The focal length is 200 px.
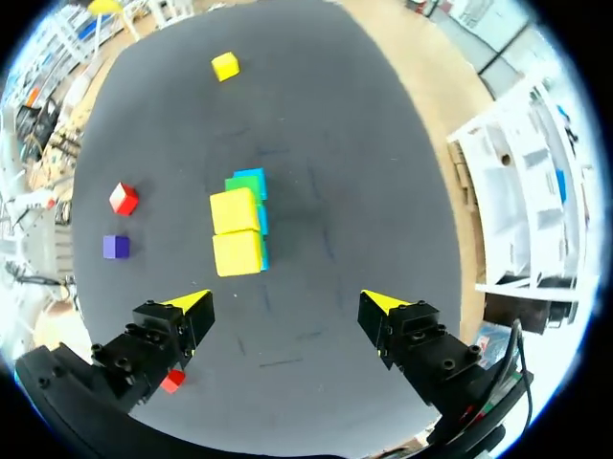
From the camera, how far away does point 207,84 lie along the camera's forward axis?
0.826 ft

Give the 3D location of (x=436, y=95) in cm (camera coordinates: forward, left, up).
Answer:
(113.5, -121.1, 108.7)

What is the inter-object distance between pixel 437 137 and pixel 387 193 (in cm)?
136.8

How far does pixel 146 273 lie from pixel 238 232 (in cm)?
18.6

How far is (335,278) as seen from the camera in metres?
0.228

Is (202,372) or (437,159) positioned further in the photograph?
(437,159)

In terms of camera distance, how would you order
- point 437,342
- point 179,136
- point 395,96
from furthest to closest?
1. point 395,96
2. point 179,136
3. point 437,342

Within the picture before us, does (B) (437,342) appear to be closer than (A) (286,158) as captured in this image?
Yes

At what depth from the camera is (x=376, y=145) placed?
251 mm

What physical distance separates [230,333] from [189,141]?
0.260 metres

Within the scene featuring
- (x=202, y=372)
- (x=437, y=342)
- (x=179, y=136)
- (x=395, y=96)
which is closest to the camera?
(x=437, y=342)

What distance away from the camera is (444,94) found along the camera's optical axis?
1.144m

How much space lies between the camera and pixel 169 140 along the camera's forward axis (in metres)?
0.238

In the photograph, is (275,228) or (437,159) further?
(437,159)

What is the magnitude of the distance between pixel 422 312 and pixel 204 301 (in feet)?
0.330

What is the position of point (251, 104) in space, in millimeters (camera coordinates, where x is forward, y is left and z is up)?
(250, 60, 169)

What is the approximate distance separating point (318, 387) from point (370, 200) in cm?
26.3

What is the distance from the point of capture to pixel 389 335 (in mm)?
71

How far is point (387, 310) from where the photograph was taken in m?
0.080

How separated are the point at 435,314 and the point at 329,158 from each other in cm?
21.8

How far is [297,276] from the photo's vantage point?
226 mm

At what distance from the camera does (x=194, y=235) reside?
225mm

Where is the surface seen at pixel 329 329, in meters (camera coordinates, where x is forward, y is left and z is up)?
(0.219, -0.044, -0.130)
